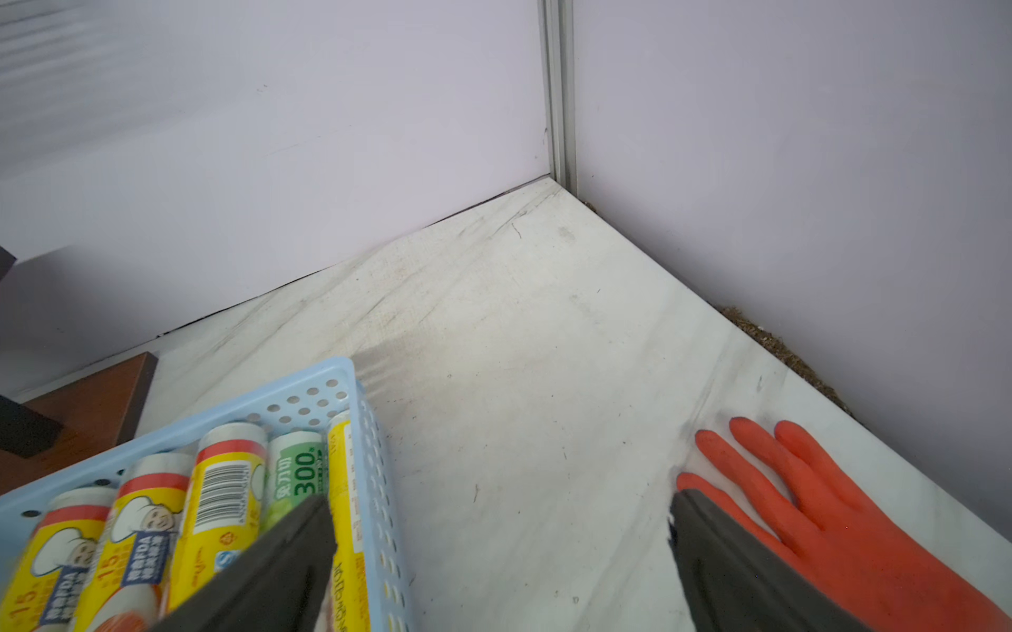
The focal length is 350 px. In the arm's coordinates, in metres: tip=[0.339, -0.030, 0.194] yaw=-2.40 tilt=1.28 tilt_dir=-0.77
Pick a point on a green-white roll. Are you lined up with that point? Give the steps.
Green-white roll: pixel (295, 465)
Spot straight below the gripper: (554, 620)
Gap right in the picture ~ -0.176 m
Gap up in the picture ~ 0.077 m
Picture right, in the arm's axes = (cos(yaw), sin(yaw)) = (cos(-2.40), sin(-2.40)) = (-0.737, -0.675)
Picture up, in the arm's axes = (-sin(yaw), cos(yaw)) = (0.675, -0.737)
Move = gap right * picture right + gap up * picture up = -0.176 * (-0.737, -0.675) + 0.077 * (0.675, -0.737) = (0.182, 0.062) m
New position = tip + move = (0.339, -0.030) + (0.182, 0.062) = (0.521, 0.032) m
Length of the move = sqrt(0.182**2 + 0.062**2) = 0.192 m
Lined up (within 0.02 m)? 0.192 >= 0.02, so no
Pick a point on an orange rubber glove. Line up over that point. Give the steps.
Orange rubber glove: pixel (821, 510)
Spot straight below the gripper: (554, 620)
Gap right in the picture ~ 0.169 m
Gap up in the picture ~ 0.046 m
Picture right, in the arm's axes = (cos(yaw), sin(yaw)) = (cos(-2.40), sin(-2.40)) = (-0.737, -0.675)
Picture up, in the arm's axes = (-sin(yaw), cos(yaw)) = (0.675, -0.737)
Move = gap right * picture right + gap up * picture up = 0.169 * (-0.737, -0.675) + 0.046 * (0.675, -0.737) = (-0.094, -0.148) m
New position = tip + move = (0.339, -0.030) + (-0.094, -0.148) = (0.245, -0.178) m
Length of the move = sqrt((-0.094)**2 + (-0.148)**2) = 0.175 m
Lined up before the move (within 0.02 m)? 0.175 >= 0.02, so no
